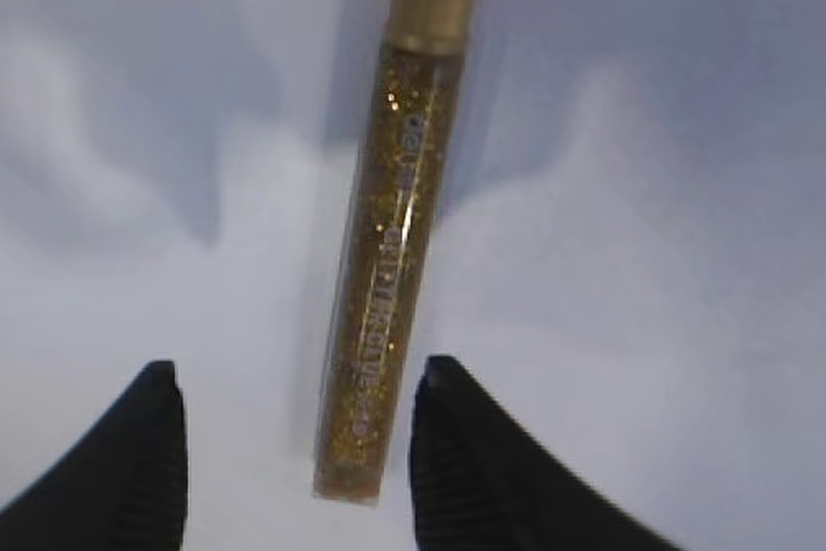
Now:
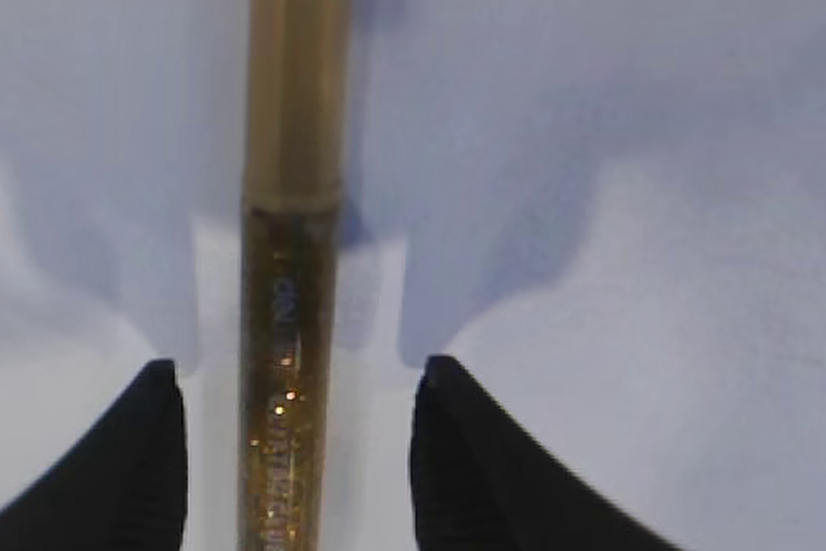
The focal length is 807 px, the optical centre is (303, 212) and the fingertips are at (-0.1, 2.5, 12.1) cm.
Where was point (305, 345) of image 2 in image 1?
[422, 181]
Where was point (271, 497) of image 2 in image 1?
[372, 328]
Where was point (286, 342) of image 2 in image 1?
[407, 176]
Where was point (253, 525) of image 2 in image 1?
[349, 356]
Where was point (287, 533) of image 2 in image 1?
[381, 364]
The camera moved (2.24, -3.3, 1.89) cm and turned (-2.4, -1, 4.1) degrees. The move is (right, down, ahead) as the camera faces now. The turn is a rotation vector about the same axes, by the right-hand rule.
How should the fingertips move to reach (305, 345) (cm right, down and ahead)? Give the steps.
In image 1: (422, 181)
Lens distortion: small
Corrected for the turn = (422, 181) rotated by (2.4, 1, -4.1) degrees = (433, 138)
Disparity in y = 138 − 345 = -207 px
Pixels from centre = 138 − 212 = -74 px
Depth = (focal length × move down − pixels from centre × move ahead) / disparity = (807 × (-3.3) − (-74) × 1.89) / (-207) = (-2663.1 − (-139.86)) / (-207) = -2523.24 / (-207) = 12.2 cm
Right of the camera = (x − centre x) × depth / focal length = (305 − 303) × 12.2 / 807 = 0.0 cm
Down from the camera = (y − centre y) × depth / focal length = (345 − 212) × 12.2 / 807 = 2.0 cm
Offset = (right, down, depth) − fingertips = (0.0, 2.0, 12.2) − (-0.1, 2.5, 12.1) = (0.1, -0.5, 0.1) cm
Between the fingers? yes
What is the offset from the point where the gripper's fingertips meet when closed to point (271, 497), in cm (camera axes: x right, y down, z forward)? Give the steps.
In image 1: (372, 328)
Lens distortion: small
Corrected for the turn = (372, 328) rotated by (2.4, 1, -4.1) degrees = (393, 288)
Disparity in y = 288 − 497 = -209 px
Pixels from centre = 288 − 212 = 76 px
Depth = (focal length × move down − pixels from centre × move ahead) / disparity = (807 × (-3.3) − 76 × 1.89) / (-209) = (-2663.1 − 143.64) / (-209) = -2806.74 / (-209) = 13.4 cm
Right of the camera = (x − centre x) × depth / focal length = (271 − 303) × 13.4 / 807 = -0.5 cm
Down from the camera = (y − centre y) × depth / focal length = (497 − 212) × 13.4 / 807 = 4.7 cm
Offset = (right, down, depth) − fingertips = (-0.5, 4.7, 13.4) − (-0.1, 2.5, 12.1) = (-0.4, 2.2, 1.3) cm
Between the fingers? no
